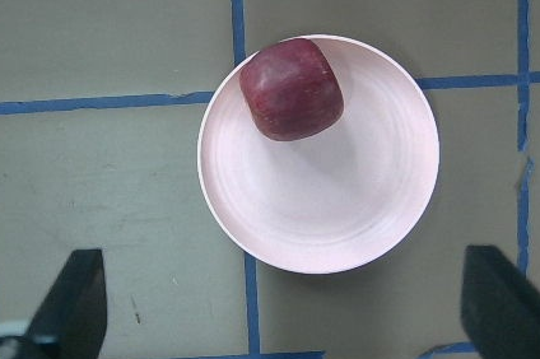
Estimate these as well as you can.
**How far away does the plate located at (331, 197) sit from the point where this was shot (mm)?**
513

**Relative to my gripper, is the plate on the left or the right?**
right

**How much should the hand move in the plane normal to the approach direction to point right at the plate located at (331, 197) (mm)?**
right 60; down 101

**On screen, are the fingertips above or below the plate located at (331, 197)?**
below

